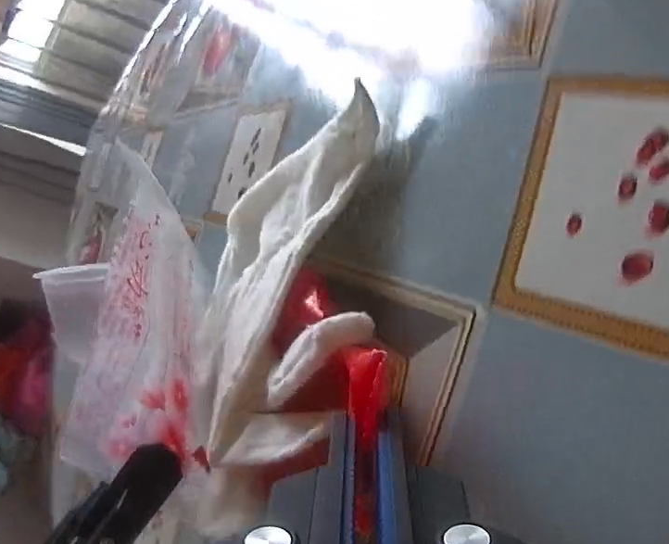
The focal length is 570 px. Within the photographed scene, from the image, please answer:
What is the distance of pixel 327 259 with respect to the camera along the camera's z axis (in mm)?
190

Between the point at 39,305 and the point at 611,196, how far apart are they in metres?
1.470

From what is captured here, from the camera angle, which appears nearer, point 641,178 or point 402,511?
point 402,511

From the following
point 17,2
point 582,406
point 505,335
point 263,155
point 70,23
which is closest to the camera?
point 582,406

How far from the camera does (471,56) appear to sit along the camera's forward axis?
15.7 cm

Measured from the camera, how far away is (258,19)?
310 millimetres

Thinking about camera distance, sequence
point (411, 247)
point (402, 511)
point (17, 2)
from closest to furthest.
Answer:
1. point (402, 511)
2. point (411, 247)
3. point (17, 2)

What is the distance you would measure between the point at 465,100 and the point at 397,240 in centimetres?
4.6

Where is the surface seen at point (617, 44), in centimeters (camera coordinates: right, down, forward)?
(6.7, -5.6, 11.7)

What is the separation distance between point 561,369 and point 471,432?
2.7 cm

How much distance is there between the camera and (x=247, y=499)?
0.505 feet

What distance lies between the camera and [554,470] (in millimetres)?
105

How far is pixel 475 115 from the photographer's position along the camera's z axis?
5.94 inches

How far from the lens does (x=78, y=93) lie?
7.638 ft

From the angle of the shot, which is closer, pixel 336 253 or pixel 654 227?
pixel 654 227

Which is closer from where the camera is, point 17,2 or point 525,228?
point 525,228

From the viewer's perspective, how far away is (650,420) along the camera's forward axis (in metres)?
0.092

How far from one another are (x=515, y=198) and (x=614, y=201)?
0.028 metres

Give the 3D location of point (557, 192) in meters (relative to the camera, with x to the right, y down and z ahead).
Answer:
(0.051, -0.019, 0.123)

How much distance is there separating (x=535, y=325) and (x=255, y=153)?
0.176 meters

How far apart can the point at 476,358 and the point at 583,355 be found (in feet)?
0.094

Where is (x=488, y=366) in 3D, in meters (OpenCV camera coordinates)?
(0.036, 0.022, 0.127)

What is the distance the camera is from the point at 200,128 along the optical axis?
0.332 metres
